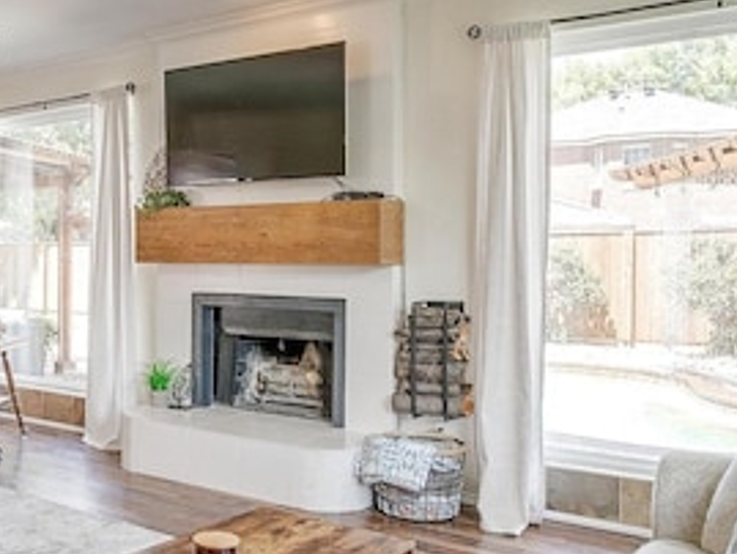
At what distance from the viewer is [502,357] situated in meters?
4.49

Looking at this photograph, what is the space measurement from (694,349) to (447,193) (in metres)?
1.36

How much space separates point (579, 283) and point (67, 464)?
10.1 feet

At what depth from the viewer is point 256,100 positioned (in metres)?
4.99

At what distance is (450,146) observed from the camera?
476cm

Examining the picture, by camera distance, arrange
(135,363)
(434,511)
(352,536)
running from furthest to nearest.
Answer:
(135,363), (434,511), (352,536)

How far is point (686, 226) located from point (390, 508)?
195cm

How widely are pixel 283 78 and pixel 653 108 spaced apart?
6.08 feet

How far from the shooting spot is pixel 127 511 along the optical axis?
4234 millimetres

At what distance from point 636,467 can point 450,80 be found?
2.11 metres

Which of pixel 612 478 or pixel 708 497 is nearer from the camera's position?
pixel 708 497

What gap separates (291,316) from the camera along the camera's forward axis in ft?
16.9

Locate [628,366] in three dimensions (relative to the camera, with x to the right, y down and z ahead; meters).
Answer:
(1.21, 0.43, 4.63)

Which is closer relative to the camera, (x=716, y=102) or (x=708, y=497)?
(x=708, y=497)

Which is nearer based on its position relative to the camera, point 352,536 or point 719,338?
point 352,536

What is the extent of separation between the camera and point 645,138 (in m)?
4.58

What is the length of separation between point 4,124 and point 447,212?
12.4ft

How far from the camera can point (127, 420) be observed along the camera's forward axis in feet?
16.7

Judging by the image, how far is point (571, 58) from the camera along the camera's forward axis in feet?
15.3

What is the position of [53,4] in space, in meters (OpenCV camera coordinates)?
(-1.76, -1.54, 4.63)

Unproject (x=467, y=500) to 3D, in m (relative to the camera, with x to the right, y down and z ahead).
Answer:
(0.47, 1.15, 4.71)

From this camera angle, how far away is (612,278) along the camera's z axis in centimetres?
467

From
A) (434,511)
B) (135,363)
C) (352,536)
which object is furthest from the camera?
(135,363)
